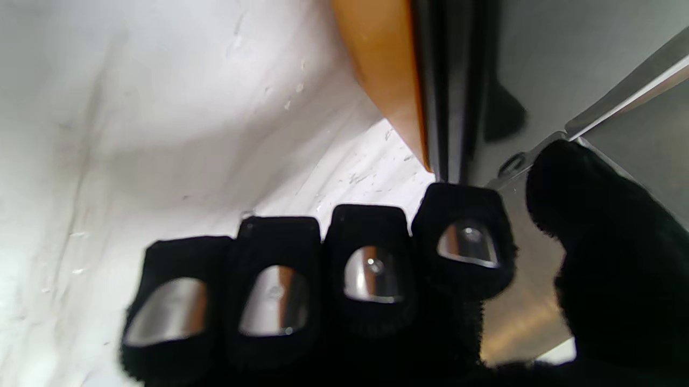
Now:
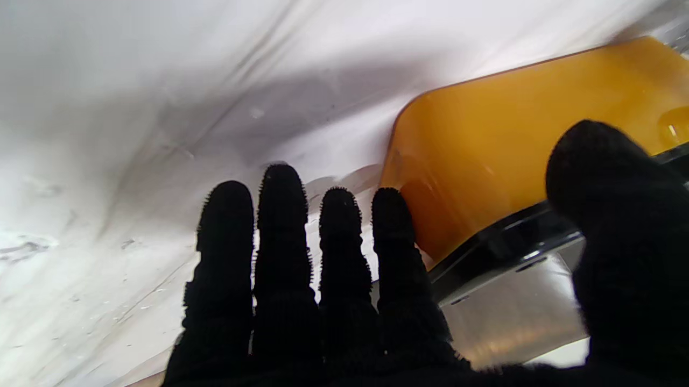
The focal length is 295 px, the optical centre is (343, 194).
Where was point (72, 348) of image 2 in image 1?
[16, 344]
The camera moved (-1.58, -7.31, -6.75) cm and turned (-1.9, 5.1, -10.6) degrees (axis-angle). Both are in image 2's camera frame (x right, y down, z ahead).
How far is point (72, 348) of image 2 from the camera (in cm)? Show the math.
In image 1: (16, 344)
Lens distortion: too large to triangulate
Estimated depth ≈ 22.4 cm
